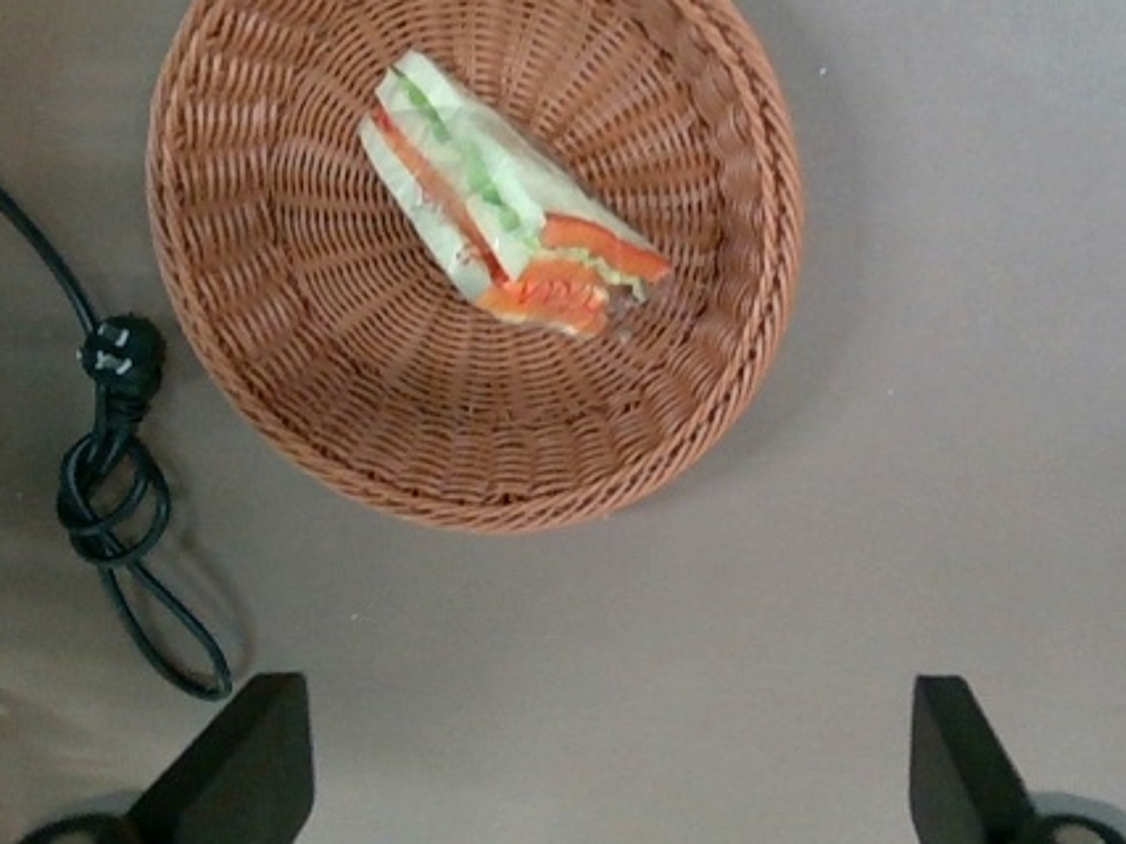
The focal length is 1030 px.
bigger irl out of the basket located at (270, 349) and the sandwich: the basket
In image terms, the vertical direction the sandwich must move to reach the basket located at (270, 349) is down.
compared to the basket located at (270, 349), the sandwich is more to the right in this shot.
